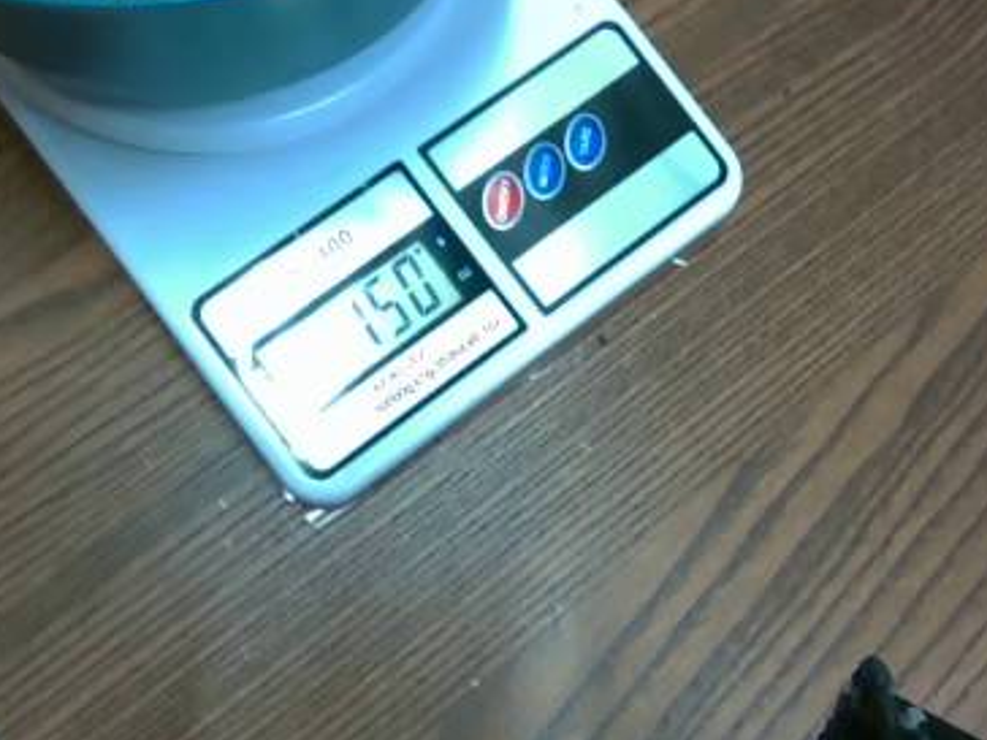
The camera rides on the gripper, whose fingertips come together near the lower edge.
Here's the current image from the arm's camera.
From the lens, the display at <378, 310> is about 22.6 centimeters away.
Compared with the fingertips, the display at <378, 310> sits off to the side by 1.0 centimeters left.
